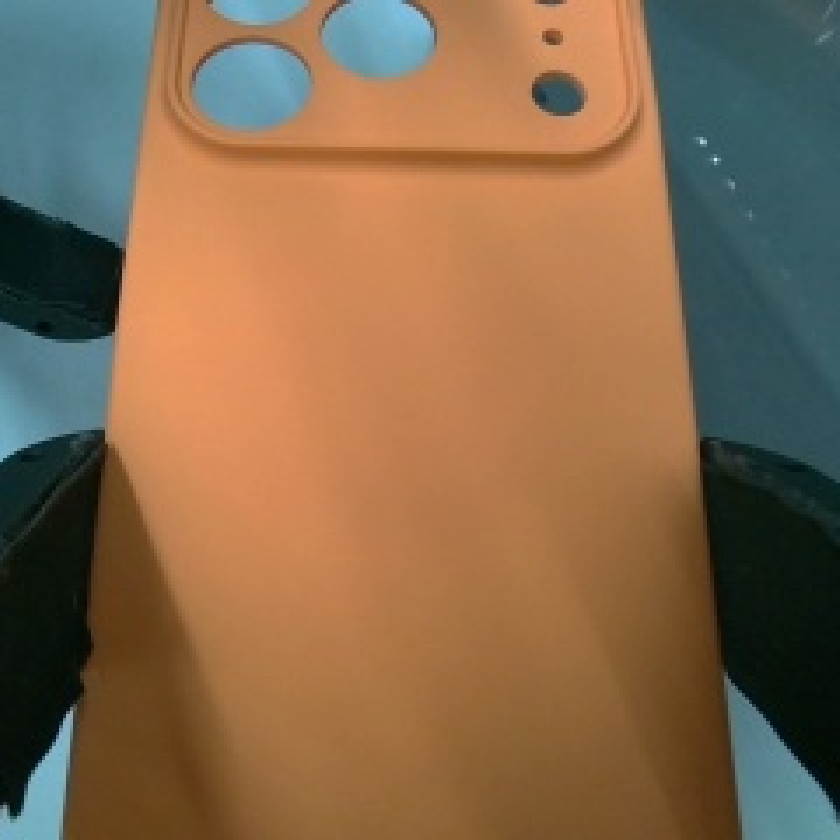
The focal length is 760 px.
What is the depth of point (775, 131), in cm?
19.7
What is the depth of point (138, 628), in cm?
7.9
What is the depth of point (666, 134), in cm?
19.6
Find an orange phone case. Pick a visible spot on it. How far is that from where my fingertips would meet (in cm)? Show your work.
Where the fingertips would meet: at (380, 464), depth ≈ 11.2 cm
Orange phone case: at (407, 656), depth ≈ 7.7 cm
Forward = object depth - fingertip depth = 7.7 - 11.2 = -3.5 cm
Right of the fingertips ≈ 0.0 cm
Down from the fingertips ≈ 1.8 cm
Straight-line distance = sqrt(forward^2 + right^2 + down^2) = sqrt((-3.5)^2 + 0.0^2 + 1.8^2) = 3.9 cm
